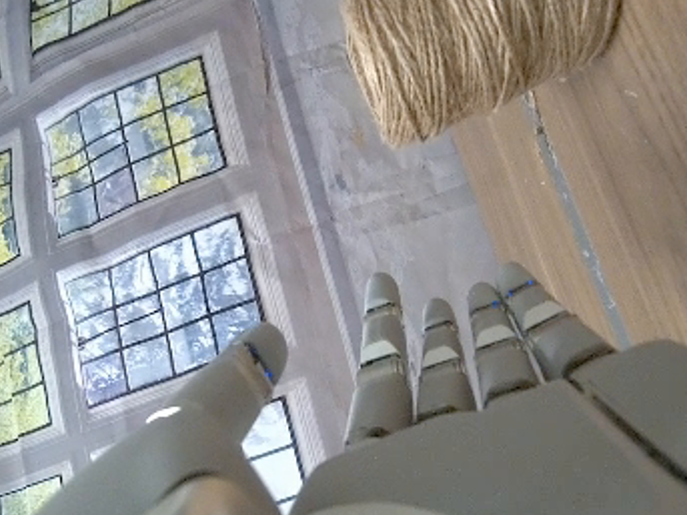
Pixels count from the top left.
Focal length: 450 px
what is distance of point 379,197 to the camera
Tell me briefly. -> It's about 583 mm away.
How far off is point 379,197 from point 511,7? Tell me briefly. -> Close to 405 mm.
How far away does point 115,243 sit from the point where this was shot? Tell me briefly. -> About 643 mm.
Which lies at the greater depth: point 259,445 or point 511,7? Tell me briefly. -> Point 259,445 is more distant.
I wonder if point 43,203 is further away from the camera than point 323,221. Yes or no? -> Yes
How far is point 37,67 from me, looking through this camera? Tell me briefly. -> Somewhere near 747 mm.
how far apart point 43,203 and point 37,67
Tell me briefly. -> About 205 mm.
